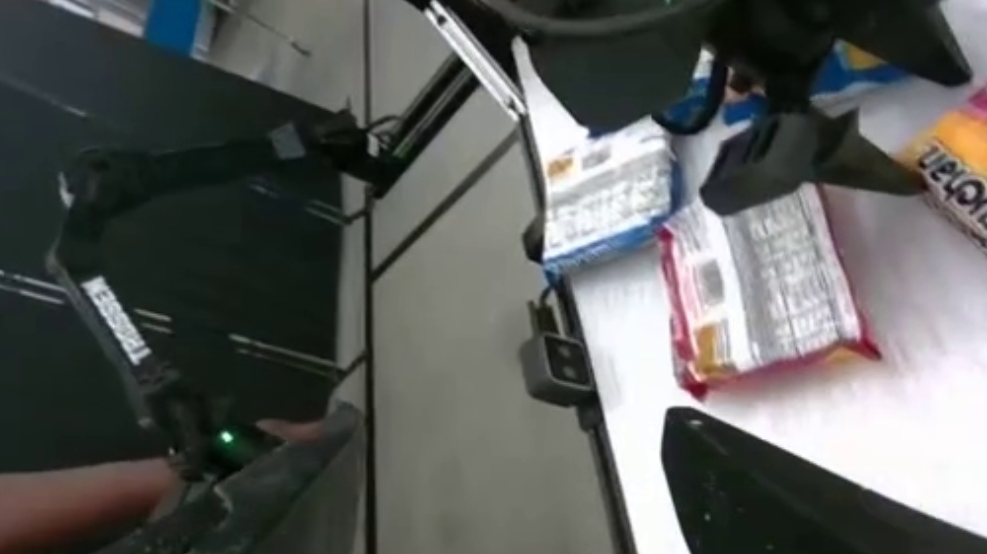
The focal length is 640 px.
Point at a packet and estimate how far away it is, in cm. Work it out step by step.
Position in the image: (764, 308)
Edge pixels: (670, 305), (841, 267)
Size in the image = sqrt((841 - 670)^2 + (305 - 267)^2) = 175 px
Physical size: about 9.5 cm
Depth = focal length * physical size / size in the image = 640 * 9.5 / 175 = 34.7 cm
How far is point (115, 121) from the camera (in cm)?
254.9
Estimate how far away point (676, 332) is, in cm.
39.0
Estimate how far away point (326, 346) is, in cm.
273.3
